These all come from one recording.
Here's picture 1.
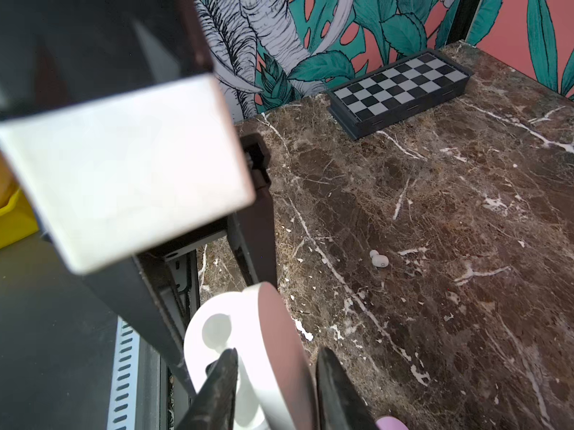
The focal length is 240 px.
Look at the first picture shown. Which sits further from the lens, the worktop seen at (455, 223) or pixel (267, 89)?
Pixel (267, 89) is more distant.

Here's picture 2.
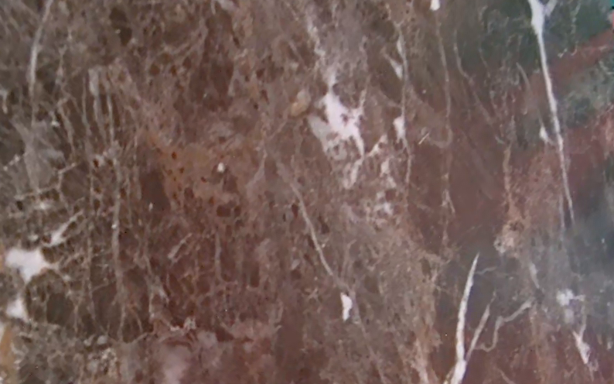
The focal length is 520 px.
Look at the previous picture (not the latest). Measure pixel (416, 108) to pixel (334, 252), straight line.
My estimate is 33.0cm.

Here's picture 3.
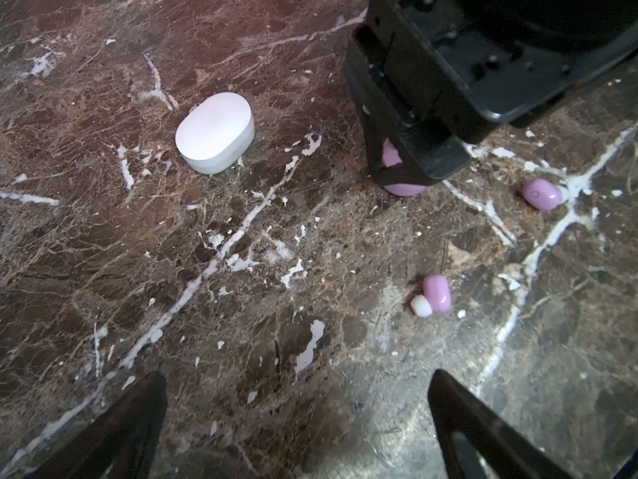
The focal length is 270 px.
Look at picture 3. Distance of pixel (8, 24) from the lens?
I'd estimate 23.3cm.

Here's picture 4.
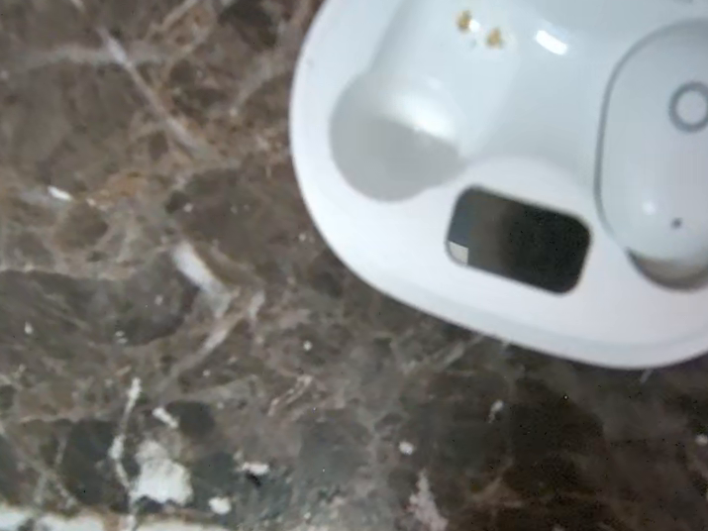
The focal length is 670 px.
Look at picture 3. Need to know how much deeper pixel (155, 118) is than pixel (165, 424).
Approximately 5.9cm.

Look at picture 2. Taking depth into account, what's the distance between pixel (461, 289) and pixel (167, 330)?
It comes to 15.0cm.

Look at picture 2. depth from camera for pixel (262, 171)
18.7cm, roughly.

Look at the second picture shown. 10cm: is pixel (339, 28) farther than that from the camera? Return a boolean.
true

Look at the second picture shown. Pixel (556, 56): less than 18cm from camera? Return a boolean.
false

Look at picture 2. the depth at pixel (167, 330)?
I'd estimate 14.9cm.

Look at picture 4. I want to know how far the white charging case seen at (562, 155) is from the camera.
7.3cm, roughly.

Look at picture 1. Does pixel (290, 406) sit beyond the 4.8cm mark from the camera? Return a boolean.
true

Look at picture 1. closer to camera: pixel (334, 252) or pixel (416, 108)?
It looks like pixel (334, 252) is nearer.

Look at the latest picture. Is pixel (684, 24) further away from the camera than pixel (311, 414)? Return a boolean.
false

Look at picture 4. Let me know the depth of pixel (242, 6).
Pixel (242, 6) sits about 10.2cm away.

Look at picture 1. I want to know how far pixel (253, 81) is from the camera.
Close to 58.4cm.

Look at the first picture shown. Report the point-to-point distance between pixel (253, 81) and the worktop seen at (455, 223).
Around 50.1cm, point to point.

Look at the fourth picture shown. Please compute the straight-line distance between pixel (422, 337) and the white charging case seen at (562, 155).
I get 3.3cm.

